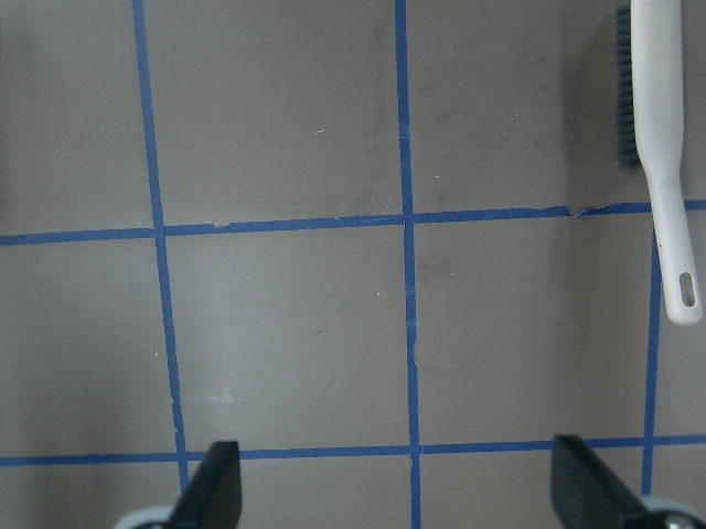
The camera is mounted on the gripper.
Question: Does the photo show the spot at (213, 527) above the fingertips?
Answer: No.

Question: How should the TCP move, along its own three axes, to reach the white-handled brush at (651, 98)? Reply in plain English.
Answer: The TCP reaches the white-handled brush at (651, 98) after a tool-frame translation of 229 mm right, 168 mm up and 280 mm forward.

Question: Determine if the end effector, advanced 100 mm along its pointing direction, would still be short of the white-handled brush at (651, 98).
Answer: yes

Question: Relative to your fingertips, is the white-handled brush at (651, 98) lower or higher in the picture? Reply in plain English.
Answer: In the picture, the white-handled brush at (651, 98) appears higher than the fingertips.

